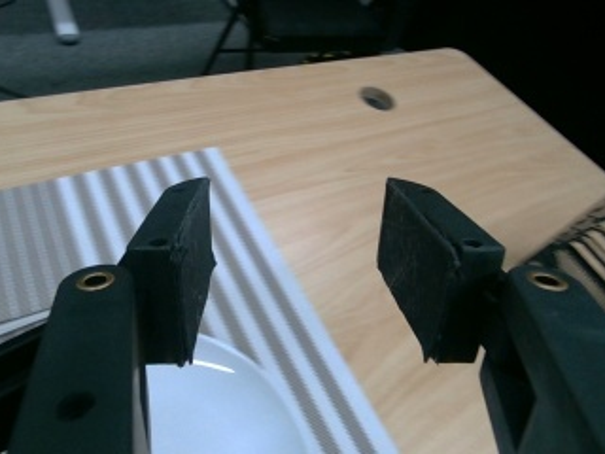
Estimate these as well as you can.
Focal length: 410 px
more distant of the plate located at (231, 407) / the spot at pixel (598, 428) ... the plate located at (231, 407)
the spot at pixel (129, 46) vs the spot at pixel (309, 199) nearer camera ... the spot at pixel (309, 199)
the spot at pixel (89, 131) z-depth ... 38 centimeters
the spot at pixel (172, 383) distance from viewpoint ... 26 centimeters
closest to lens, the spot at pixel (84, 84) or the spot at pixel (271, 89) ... the spot at pixel (271, 89)
